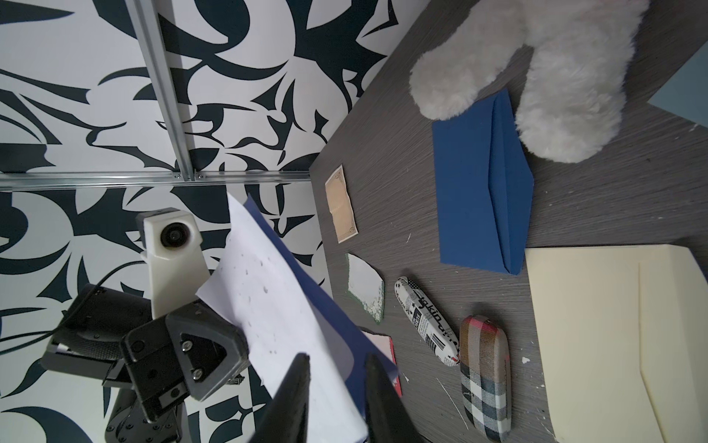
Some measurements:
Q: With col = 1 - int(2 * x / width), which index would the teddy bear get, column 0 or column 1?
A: column 0
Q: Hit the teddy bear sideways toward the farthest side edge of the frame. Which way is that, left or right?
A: left
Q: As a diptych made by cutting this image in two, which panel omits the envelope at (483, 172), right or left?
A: left
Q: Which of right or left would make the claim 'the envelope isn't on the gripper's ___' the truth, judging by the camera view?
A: left
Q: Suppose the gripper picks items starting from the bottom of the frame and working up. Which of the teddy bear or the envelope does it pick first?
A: the envelope
